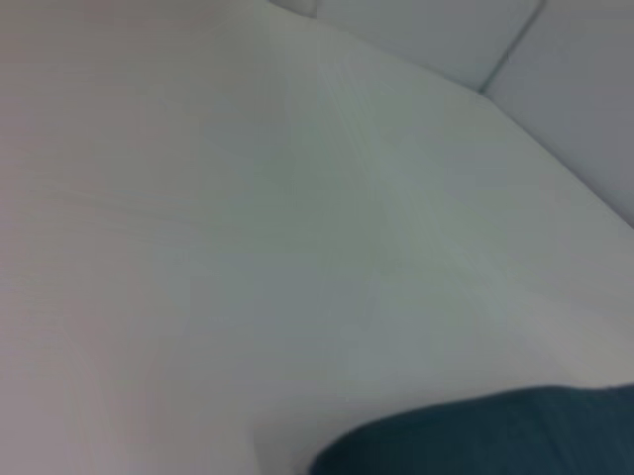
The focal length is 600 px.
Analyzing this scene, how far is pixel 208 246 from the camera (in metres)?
0.32

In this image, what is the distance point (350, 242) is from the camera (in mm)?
402

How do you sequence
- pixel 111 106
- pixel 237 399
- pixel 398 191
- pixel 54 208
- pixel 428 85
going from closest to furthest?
pixel 237 399 → pixel 54 208 → pixel 111 106 → pixel 398 191 → pixel 428 85

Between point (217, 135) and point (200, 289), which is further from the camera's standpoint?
point (217, 135)

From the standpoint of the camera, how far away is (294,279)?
1.099ft

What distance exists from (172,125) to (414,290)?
0.20 metres

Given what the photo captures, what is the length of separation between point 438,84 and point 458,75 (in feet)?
0.38

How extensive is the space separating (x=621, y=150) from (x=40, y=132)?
2.729 ft

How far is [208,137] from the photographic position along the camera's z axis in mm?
425

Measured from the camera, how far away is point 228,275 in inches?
12.12

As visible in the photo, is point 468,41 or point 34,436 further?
point 468,41

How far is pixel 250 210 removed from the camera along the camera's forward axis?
0.37 m

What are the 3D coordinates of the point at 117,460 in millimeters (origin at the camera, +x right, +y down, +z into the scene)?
(-63, 72, 199)

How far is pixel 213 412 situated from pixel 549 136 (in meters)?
0.91

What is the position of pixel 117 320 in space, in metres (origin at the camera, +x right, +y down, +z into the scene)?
(-0.079, 0.032, 0.248)

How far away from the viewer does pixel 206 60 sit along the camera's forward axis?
1.788ft

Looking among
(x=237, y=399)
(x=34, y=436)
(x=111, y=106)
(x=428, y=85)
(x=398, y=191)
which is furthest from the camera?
(x=428, y=85)

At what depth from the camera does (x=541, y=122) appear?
3.339 ft

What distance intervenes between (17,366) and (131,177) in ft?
0.49

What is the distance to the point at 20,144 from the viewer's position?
311mm

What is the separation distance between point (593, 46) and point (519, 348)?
74.2cm

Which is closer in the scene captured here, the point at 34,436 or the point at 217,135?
the point at 34,436

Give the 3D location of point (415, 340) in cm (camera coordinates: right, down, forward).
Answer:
(6.0, 5.7, 34.6)
